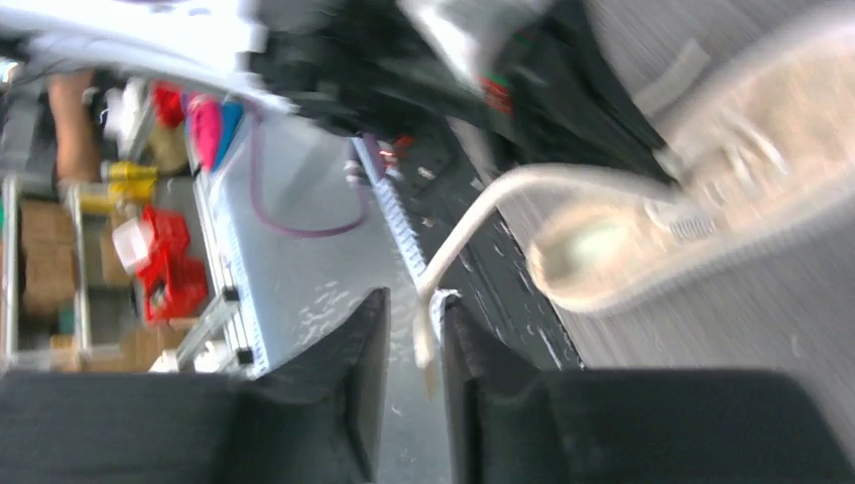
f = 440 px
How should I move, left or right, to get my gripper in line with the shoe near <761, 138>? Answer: Right
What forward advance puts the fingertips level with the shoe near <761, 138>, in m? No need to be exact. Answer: 0.11 meters
